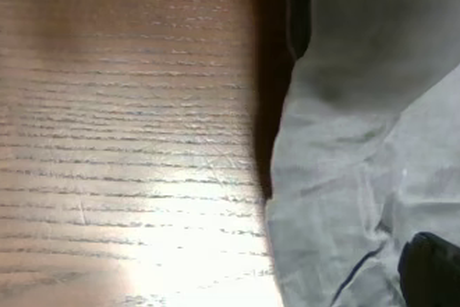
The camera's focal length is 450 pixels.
Forward gap along the tool axis between gripper tips and the grey cloth at pixel [456, 134]?
A) 9.9 cm
B) 4.6 cm
-> A
I'm aiming for the grey cloth at pixel [456, 134]: left or right from here?
A) right
B) left
-> A
